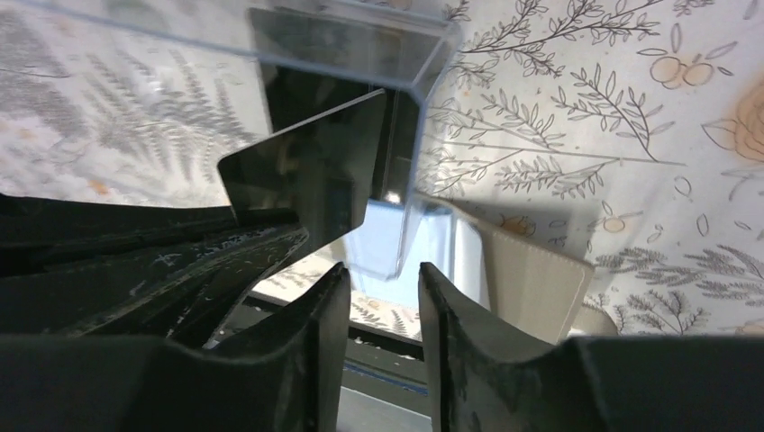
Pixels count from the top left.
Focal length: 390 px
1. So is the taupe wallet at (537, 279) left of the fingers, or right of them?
I'm going with right.
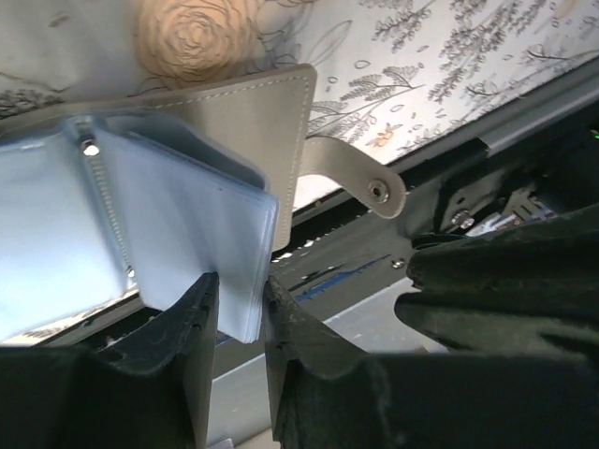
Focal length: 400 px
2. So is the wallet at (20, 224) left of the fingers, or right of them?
I'm going with left.
